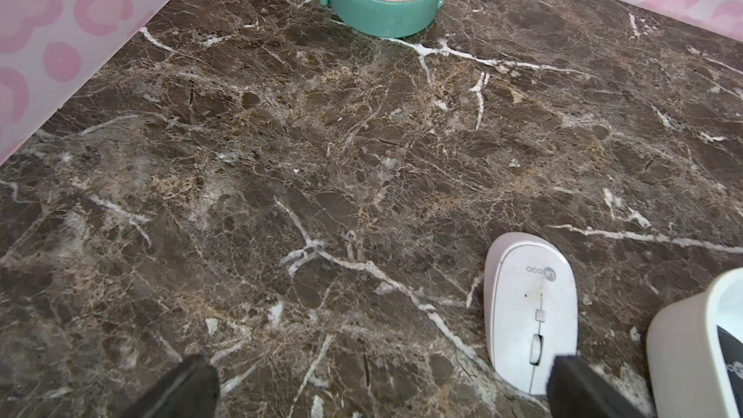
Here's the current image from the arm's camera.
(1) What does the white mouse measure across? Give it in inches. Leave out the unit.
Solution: 2.4
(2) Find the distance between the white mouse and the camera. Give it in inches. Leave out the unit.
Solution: 8.9
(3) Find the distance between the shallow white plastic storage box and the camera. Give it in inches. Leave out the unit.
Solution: 8.3
